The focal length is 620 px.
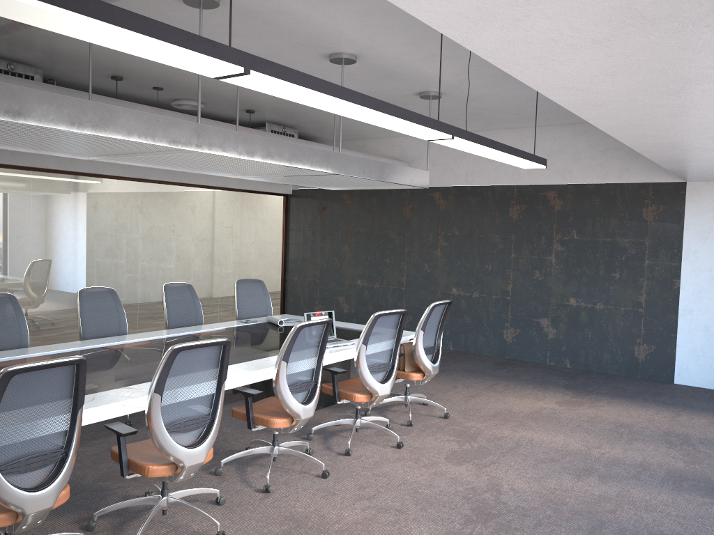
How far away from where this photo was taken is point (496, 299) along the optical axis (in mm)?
9170

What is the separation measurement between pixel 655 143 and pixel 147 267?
6995 mm

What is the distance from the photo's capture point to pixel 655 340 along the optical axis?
312 inches

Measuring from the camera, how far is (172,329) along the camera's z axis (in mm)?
6103

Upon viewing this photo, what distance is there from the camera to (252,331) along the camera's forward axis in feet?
20.2

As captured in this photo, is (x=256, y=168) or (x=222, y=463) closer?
(x=222, y=463)

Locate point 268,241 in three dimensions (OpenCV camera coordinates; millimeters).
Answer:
(-1606, -472, 11172)

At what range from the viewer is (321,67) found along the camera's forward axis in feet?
19.5

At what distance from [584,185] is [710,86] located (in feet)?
18.2

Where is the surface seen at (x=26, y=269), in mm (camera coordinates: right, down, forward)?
(-4110, 30, 7681)

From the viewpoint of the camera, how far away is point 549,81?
304 centimetres

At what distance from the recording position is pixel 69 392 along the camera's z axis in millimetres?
2972

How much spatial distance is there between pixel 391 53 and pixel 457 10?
3.47 m

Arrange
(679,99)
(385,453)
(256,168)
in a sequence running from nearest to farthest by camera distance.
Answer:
(679,99)
(385,453)
(256,168)

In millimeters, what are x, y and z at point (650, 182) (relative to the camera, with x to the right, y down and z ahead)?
(3764, -1085, 7920)

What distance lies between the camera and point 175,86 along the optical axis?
22.9 feet

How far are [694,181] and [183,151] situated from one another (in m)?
6.29

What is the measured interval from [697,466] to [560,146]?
489cm

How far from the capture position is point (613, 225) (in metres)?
8.20

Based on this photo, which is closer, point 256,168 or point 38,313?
point 256,168

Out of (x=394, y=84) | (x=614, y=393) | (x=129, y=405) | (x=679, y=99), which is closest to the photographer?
(x=679, y=99)

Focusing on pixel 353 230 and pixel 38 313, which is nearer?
pixel 38 313

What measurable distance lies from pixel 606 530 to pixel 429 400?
2.41 metres
